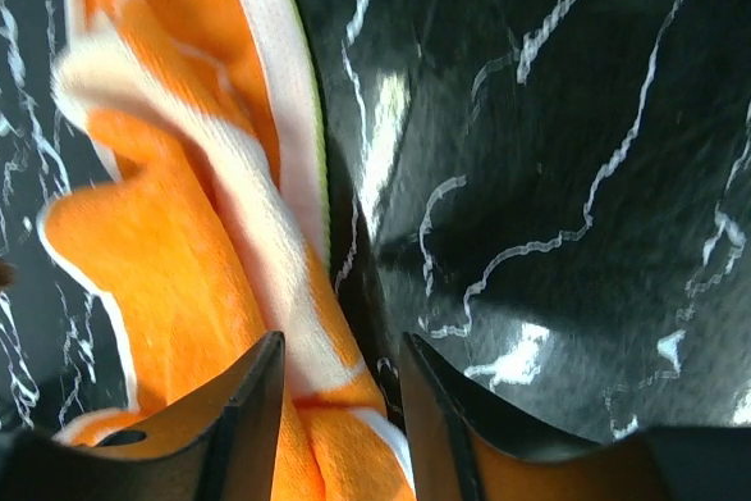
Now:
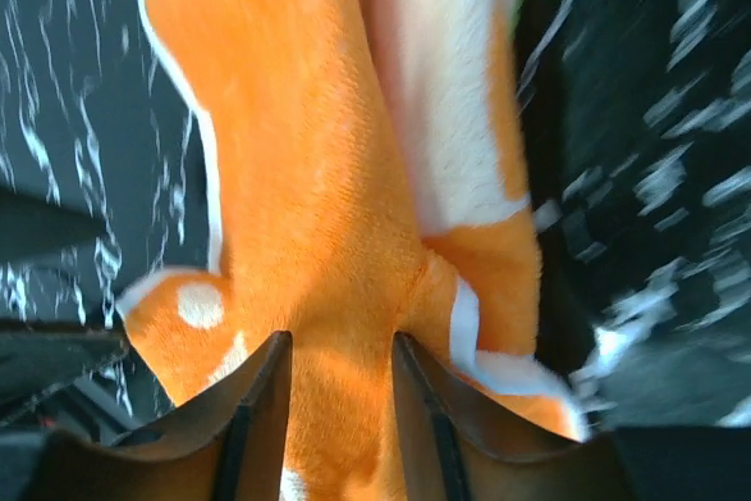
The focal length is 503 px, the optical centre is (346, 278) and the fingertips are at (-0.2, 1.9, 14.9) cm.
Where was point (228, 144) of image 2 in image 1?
[132, 312]
